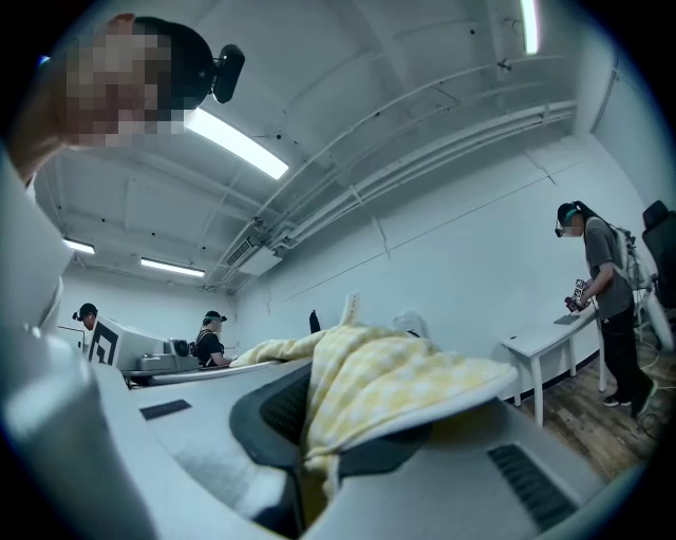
The spot at pixel (398, 175) is how far from the camera?
A: 2.76 m
B: 1.48 m
C: 5.15 m
D: 9.59 m
Answer: B: 1.48 m
Estimate the camera's range to the spot at pixel (475, 185).
A: 2.22 m
B: 1.36 m
C: 3.61 m
D: 5.89 m
Answer: B: 1.36 m
What's the distance from my viewpoint to the spot at pixel (399, 170)?
A: 7.77 m
B: 2.54 m
C: 4.45 m
D: 1.45 m
Answer: D: 1.45 m
Are the camera and the spot at pixel (480, 275) separated by more than 0.6 m?
A: Yes
B: No
Answer: A: Yes
how far away is the spot at pixel (300, 267) from the camera in this shot
A: 1.82 m
B: 4.07 m
C: 6.09 m
D: 2.72 m
Answer: D: 2.72 m
Depth of the spot at pixel (306, 211) from the viewer?
A: 5.51 m
B: 12.04 m
C: 26.29 m
D: 2.53 m
Answer: D: 2.53 m
Depth of the spot at pixel (264, 263) from the viewer?
A: 4.67 m
B: 2.72 m
Answer: B: 2.72 m
Estimate, in the real 3D scene, the distance from the spot at pixel (306, 211) to the spot at pixel (399, 170).
A: 4.61 m
B: 1.59 m
C: 2.27 m
D: 3.23 m
Answer: B: 1.59 m
